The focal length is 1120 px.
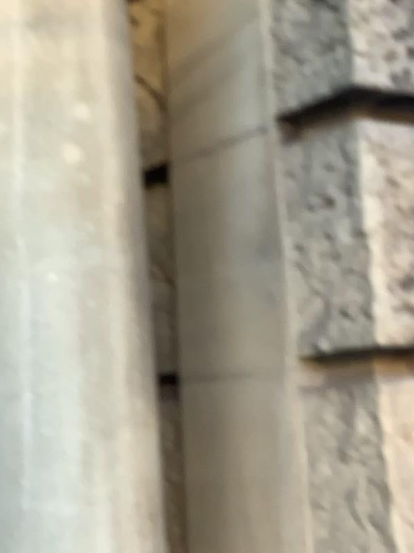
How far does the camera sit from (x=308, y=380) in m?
2.24

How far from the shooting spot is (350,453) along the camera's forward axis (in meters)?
2.13

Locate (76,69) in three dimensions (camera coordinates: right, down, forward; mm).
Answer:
(-243, -384, 2084)

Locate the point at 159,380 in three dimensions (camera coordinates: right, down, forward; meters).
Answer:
(-0.11, 0.24, 2.68)

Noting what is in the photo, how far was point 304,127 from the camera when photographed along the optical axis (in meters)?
2.25

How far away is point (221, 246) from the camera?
8.07 feet

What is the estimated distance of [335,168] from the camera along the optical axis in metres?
2.21

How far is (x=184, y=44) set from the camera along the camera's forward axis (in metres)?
2.60

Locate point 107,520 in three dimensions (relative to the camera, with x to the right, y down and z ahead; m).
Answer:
(-0.17, 0.42, 1.98)

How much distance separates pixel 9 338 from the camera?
1.98 metres

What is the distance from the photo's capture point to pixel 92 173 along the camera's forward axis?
2056 millimetres

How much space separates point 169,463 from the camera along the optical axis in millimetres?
2518
